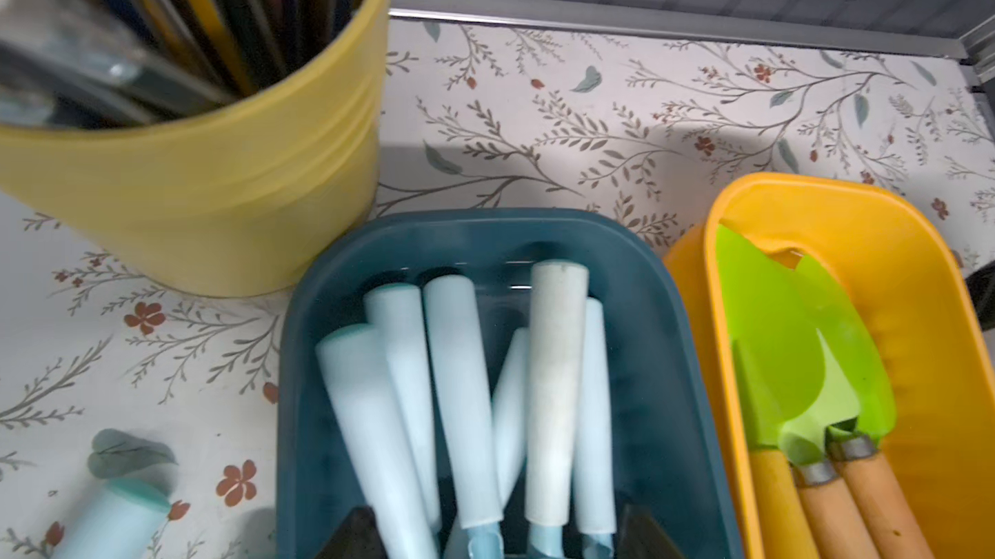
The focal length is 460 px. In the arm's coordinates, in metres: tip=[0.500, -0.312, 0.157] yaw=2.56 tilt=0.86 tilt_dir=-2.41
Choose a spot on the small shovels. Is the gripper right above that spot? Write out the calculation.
Small shovels: pixel (465, 398)
Going straight down, the gripper lands at: (426, 491)
Error right in the image ≈ 0.014 m
Error up in the image ≈ 0.033 m
Image right, in the arm's axes = (cos(yaw), sin(yaw)) = (cos(2.56), sin(2.56)) = (-0.836, 0.549)
Image up, in the arm's axes = (-sin(yaw), cos(yaw)) = (-0.549, -0.836)
Move = error right · image right + error up · image up = 0.014 · (-0.836, 0.549) + 0.033 · (-0.549, -0.836) = (-0.030, -0.020) m
Goal = tip + move = (0.500, -0.312) + (-0.030, -0.020) = (0.470, -0.332) m
Distance to move = √((-0.030)² + (-0.020)²) = 0.036 m
Lined up (within 0.02 m)? 0.036 ≥ 0.02, so no
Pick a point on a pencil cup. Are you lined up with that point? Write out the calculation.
Pencil cup: pixel (205, 198)
Going straight down, the gripper lands at: (426, 491)
Error right in the image ≈ -0.065 m
Error up in the image ≈ 0.063 m
Image right, in the arm's axes = (cos(yaw), sin(yaw)) = (cos(2.56), sin(2.56)) = (-0.836, 0.549)
Image up, in the arm's axes = (-sin(yaw), cos(yaw)) = (-0.549, -0.836)
Move = error right · image right + error up · image up = -0.065 · (-0.836, 0.549) + 0.063 · (-0.549, -0.836) = (0.020, -0.088) m
Goal = tip + move = (0.500, -0.312) + (0.020, -0.088) = (0.520, -0.400) m
Distance to move = √(0.020² + (-0.088)²) = 0.090 m
Lined up (within 0.02 m)? 0.090 ≥ 0.02, so no
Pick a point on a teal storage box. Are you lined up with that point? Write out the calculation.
Teal storage box: pixel (298, 389)
Going straight down, the gripper lands at: (426, 491)
Error right in the image ≈ -0.050 m
Error up in the image ≈ 0.032 m
Image right, in the arm's axes = (cos(yaw), sin(yaw)) = (cos(2.56), sin(2.56)) = (-0.836, 0.549)
Image up, in the arm's axes = (-sin(yaw), cos(yaw)) = (-0.549, -0.836)
Move = error right · image right + error up · image up = -0.050 · (-0.836, 0.549) + 0.032 · (-0.549, -0.836) = (0.024, -0.054) m
Goal = tip + move = (0.500, -0.312) + (0.024, -0.054) = (0.524, -0.366) m
Distance to move = √(0.024² + (-0.054)²) = 0.059 m
Lined up (within 0.02 m)? 0.059 ≥ 0.02, so no
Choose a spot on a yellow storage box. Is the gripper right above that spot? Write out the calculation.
Yellow storage box: pixel (953, 369)
Going straight down, the gripper lands at: (426, 491)
Error right in the image ≈ 0.275 m
Error up in the image ≈ 0.051 m
Image right, in the arm's axes = (cos(yaw), sin(yaw)) = (cos(2.56), sin(2.56)) = (-0.836, 0.549)
Image up, in the arm's axes = (-sin(yaw), cos(yaw)) = (-0.549, -0.836)
Move = error right · image right + error up · image up = 0.275 · (-0.836, 0.549) + 0.051 · (-0.549, -0.836) = (-0.258, 0.108) m
Goal = tip + move = (0.500, -0.312) + (-0.258, 0.108) = (0.242, -0.204) m
Distance to move = √((-0.258)² + 0.108²) = 0.280 m
Lined up (within 0.02 m)? 0.280 ≥ 0.02, so no
